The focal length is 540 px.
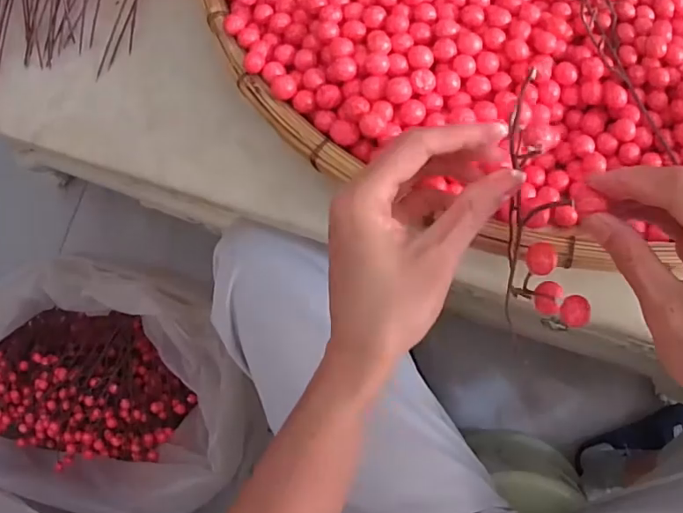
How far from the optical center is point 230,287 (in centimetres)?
47.7

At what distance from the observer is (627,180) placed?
204 mm

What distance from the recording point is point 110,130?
0.457 m

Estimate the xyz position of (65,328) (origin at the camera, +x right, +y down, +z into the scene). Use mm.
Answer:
(-454, 114, 799)

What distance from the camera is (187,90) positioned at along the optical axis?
45.5 cm

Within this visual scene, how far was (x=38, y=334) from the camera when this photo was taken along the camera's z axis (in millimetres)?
803

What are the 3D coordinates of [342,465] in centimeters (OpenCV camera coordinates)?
(-0.1, 11.6, 28.5)

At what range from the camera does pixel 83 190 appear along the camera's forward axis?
3.531ft

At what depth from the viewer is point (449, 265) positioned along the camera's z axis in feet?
0.783

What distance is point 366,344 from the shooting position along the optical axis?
9.51 inches

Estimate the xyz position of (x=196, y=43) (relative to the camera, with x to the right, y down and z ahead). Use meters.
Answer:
(-0.137, -0.197, 0.465)

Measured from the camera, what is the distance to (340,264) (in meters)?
0.245
